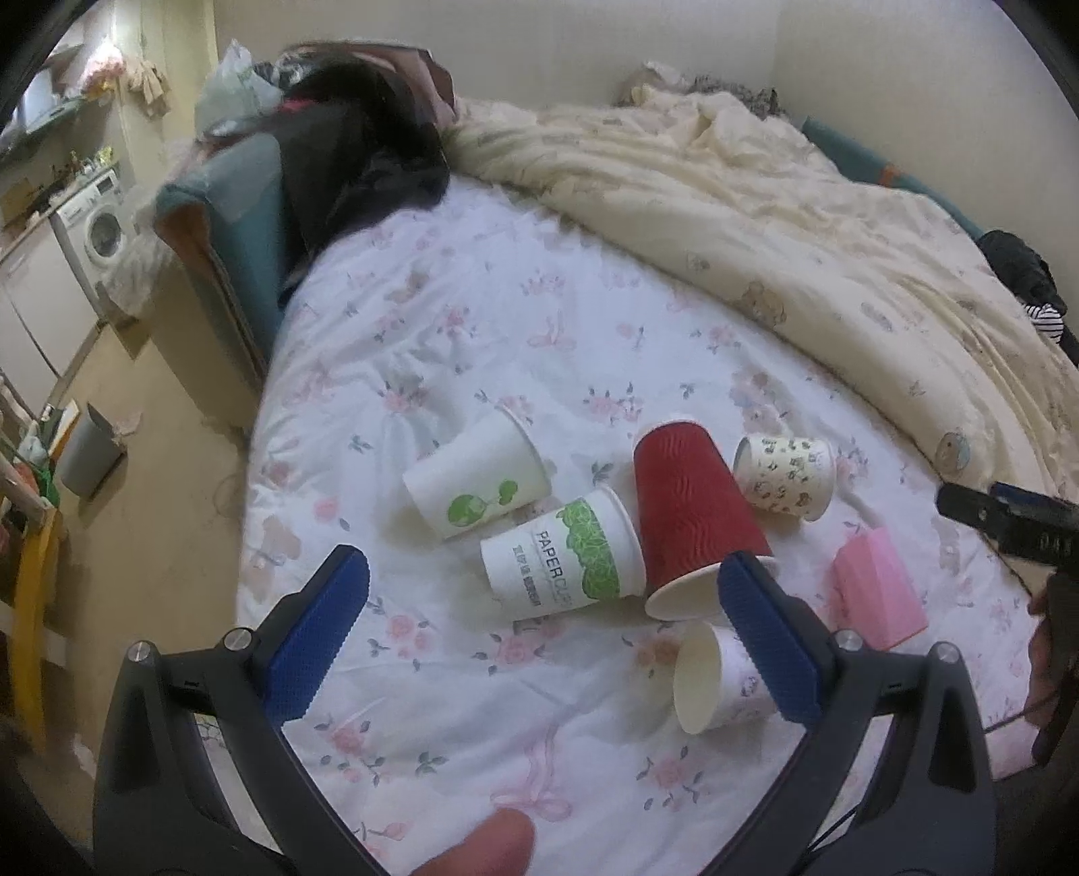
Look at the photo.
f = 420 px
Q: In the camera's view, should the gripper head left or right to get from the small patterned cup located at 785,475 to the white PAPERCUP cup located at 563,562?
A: left
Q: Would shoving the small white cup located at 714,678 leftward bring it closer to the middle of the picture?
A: yes
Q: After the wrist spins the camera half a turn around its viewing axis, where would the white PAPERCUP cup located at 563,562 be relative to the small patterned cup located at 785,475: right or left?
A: right
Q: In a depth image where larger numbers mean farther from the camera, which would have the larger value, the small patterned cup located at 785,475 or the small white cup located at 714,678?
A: the small patterned cup
